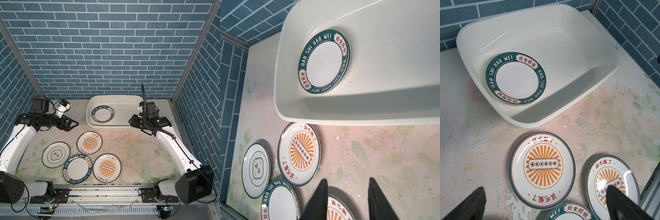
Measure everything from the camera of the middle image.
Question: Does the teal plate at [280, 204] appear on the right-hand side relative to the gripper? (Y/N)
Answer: N.

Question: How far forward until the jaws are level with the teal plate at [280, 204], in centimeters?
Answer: 17.9

